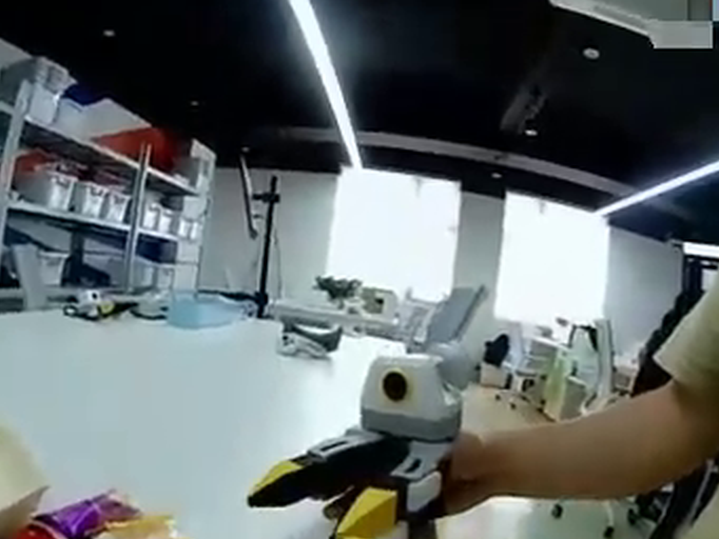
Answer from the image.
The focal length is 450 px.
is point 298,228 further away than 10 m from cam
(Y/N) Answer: N
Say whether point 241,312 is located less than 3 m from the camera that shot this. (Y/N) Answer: Y
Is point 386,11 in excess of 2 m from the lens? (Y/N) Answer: Y
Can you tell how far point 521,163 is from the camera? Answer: 4.64 m
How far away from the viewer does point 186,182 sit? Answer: 4.32 m
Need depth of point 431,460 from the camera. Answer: 0.29 m
